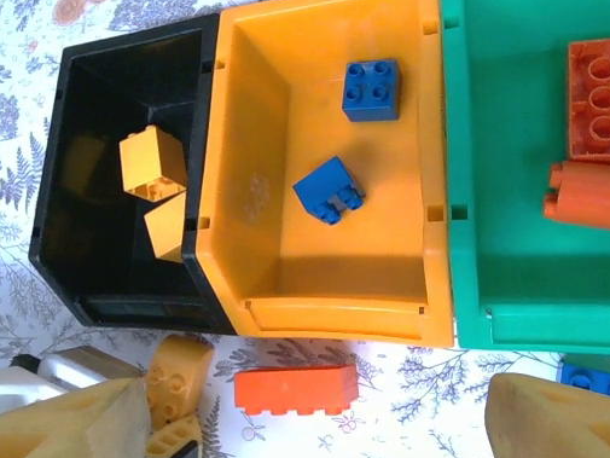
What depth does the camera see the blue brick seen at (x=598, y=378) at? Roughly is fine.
8 in
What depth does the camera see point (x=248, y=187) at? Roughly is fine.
11 in
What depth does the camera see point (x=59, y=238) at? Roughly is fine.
12 in
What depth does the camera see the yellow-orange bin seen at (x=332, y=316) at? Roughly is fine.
10 in
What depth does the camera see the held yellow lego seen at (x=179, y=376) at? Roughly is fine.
11 in
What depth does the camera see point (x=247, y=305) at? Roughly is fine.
10 in
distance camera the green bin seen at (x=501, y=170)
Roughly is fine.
10 in
